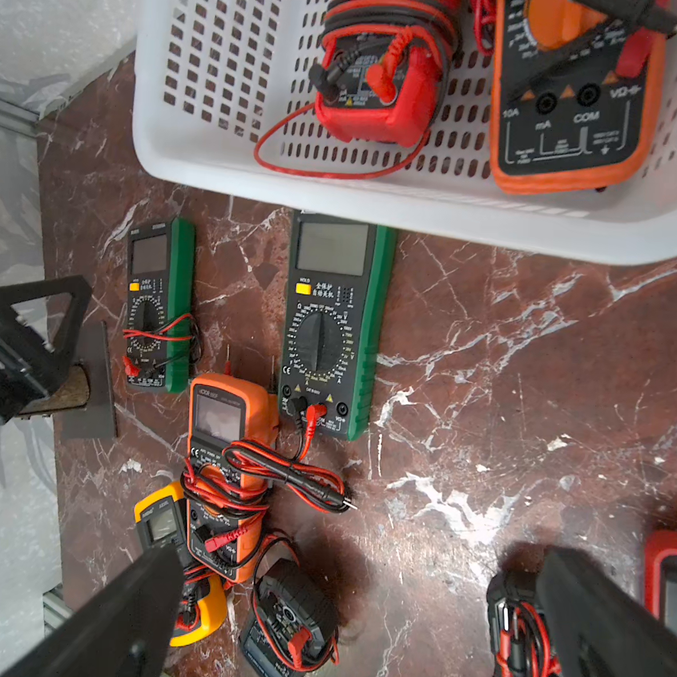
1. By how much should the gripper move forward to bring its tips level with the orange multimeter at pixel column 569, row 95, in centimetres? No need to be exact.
17
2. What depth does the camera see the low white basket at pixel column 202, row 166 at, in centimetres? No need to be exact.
24
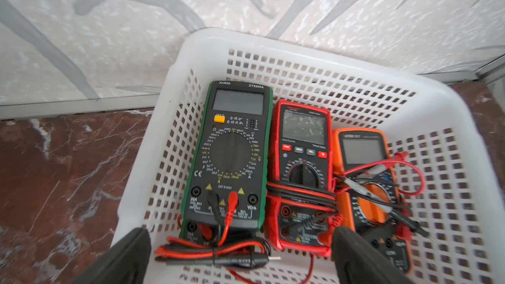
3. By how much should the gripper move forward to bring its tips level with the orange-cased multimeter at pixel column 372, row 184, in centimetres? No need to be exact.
13
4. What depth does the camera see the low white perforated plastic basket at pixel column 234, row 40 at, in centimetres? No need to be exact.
23
